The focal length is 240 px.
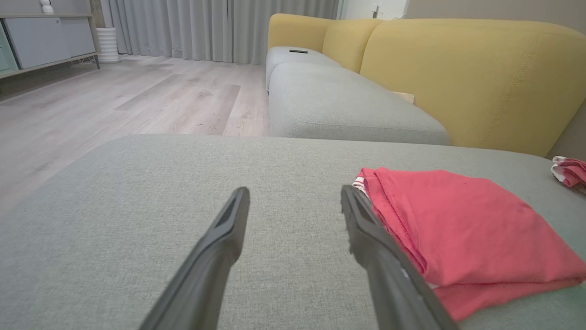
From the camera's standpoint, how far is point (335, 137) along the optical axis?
694 millimetres

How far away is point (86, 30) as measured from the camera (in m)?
2.185

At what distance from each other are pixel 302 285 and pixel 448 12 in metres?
1.658

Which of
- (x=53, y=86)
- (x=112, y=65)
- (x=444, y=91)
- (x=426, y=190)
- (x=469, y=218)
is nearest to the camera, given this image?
(x=469, y=218)

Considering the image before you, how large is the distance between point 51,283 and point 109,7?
4.230 metres

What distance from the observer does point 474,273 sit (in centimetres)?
19.5

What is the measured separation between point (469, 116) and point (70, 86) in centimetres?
261.0

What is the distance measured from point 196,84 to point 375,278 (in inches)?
97.61

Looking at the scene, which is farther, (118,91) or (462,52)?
(118,91)

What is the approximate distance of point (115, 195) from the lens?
278 mm

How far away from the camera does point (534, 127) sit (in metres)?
0.675

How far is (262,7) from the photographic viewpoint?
3248 mm

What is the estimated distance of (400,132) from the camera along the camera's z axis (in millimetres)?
716

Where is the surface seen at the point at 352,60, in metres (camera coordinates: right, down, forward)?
(0.432, -0.761, 1.728)

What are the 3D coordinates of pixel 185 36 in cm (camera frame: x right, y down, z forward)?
(-150.4, -180.9, 331.4)

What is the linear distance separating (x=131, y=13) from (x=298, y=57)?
2.868 m

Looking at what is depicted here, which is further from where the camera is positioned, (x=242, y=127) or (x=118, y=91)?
(x=118, y=91)

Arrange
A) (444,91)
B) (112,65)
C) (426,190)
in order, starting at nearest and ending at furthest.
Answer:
(426,190), (444,91), (112,65)

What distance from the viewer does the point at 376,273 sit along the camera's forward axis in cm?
7.1

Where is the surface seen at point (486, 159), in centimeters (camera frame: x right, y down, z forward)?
(39.7, -1.1, 47.1)

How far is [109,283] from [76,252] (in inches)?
2.20

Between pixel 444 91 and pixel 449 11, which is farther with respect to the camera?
pixel 449 11

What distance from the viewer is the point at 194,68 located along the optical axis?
9.392 feet
